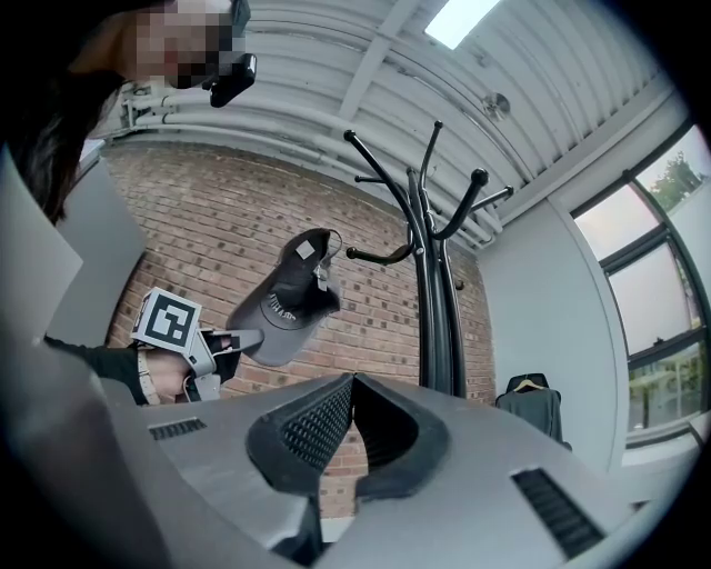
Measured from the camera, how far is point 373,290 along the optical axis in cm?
97.7

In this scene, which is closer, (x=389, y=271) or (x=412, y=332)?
(x=412, y=332)

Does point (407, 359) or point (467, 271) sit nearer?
point (407, 359)

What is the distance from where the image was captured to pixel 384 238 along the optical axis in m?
1.20

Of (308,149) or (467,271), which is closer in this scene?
(308,149)

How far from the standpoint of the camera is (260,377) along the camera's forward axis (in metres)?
0.58

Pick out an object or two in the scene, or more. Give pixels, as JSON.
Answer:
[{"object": "dark garment", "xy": [531, 405]}]

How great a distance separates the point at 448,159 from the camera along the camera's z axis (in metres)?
1.26

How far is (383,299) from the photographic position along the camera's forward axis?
38.73 inches

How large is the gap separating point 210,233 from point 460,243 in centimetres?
224.7

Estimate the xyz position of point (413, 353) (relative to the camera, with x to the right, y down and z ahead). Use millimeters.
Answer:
(338, 410, 925)

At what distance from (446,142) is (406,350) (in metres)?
1.76

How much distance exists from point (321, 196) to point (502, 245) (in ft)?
6.55

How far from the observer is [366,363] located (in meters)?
0.79

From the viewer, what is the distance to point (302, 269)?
0.29m

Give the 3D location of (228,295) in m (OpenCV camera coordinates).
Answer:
(-0.575, 0.046, 0.642)

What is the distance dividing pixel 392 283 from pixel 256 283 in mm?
781

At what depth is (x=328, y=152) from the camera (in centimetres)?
108.0
